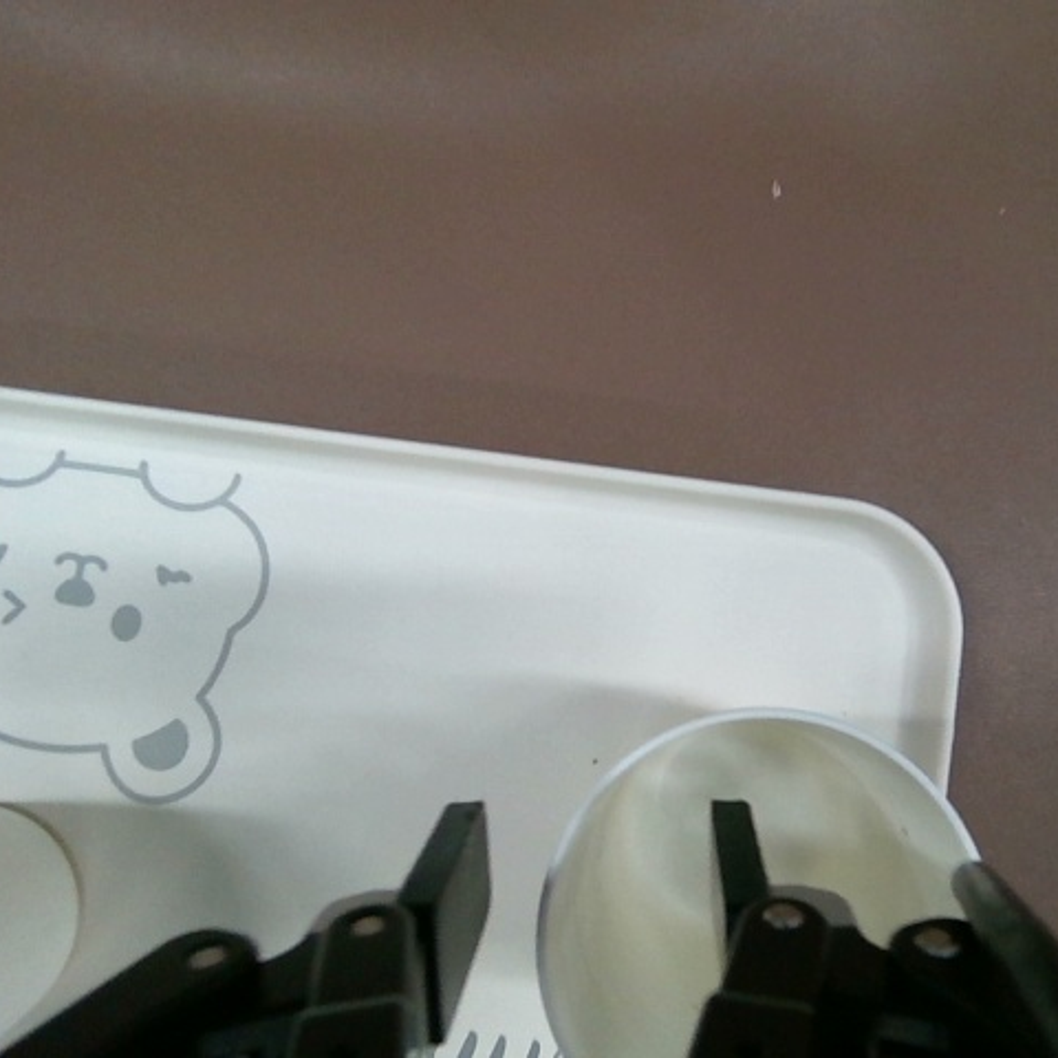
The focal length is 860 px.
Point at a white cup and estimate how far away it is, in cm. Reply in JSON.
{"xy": [854, 825], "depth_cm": 20.1}
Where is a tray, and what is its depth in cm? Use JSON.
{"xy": [241, 644], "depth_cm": 23.0}
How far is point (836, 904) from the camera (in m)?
0.125
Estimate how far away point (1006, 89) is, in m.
0.248
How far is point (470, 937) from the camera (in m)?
0.144
